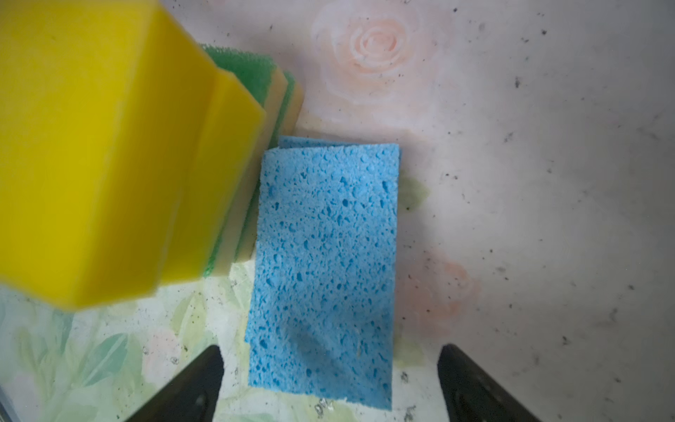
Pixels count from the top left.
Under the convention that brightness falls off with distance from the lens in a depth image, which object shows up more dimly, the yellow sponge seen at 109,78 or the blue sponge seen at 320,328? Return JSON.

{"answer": "the blue sponge"}

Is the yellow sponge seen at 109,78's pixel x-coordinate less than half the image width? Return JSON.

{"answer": "yes"}

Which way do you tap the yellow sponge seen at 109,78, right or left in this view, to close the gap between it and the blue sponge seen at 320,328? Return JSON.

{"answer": "right"}

